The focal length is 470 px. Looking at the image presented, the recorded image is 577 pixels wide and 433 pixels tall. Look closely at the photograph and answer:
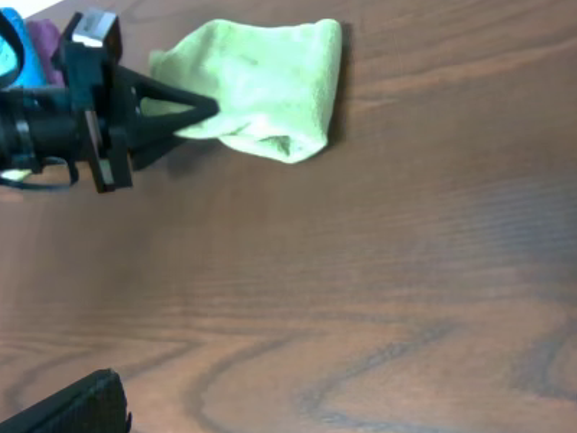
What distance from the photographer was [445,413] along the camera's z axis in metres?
0.26

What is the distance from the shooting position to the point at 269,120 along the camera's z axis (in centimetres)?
37.5

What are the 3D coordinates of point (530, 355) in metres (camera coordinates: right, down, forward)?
(0.135, 0.078, 0.245)

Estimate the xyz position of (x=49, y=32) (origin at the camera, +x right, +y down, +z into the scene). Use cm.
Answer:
(-25.7, -20.0, 54.6)

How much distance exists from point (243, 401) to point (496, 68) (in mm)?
300

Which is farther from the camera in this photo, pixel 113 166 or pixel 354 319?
pixel 113 166

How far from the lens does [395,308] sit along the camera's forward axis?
0.30 metres

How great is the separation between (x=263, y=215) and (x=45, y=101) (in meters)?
0.17

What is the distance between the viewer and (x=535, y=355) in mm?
244

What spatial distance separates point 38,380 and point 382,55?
0.42 metres

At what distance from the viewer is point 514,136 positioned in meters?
0.30

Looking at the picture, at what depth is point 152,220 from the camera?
44.9 centimetres

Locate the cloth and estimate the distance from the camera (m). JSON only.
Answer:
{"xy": [269, 67], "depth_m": 0.402}

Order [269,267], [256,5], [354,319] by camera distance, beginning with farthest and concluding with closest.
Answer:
[256,5]
[269,267]
[354,319]

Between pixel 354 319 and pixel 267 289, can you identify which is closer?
pixel 354 319

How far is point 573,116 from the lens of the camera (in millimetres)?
285

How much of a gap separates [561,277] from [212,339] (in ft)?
0.81

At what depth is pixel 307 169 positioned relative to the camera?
0.38 meters
